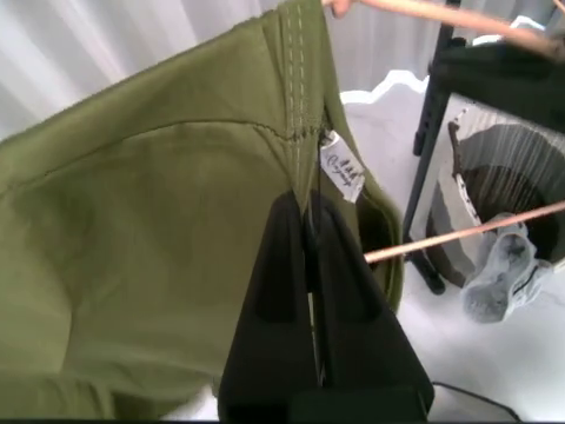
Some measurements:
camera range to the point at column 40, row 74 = 100.1 cm
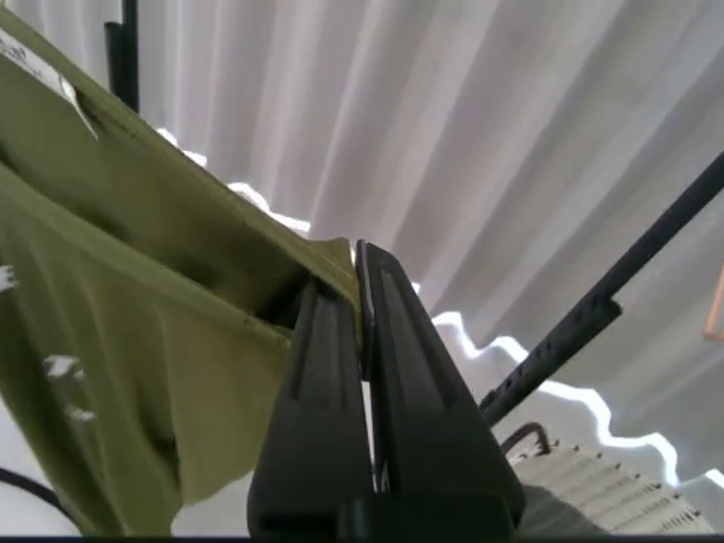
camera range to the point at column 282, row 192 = 154.0 cm
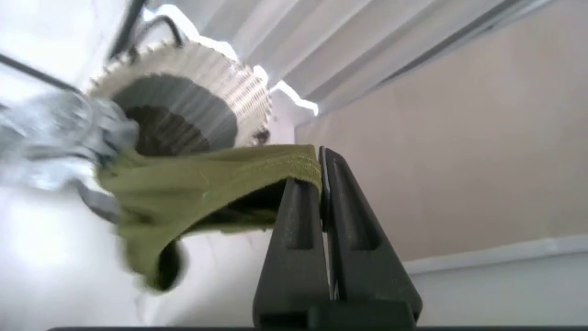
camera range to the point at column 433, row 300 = 95.5 cm
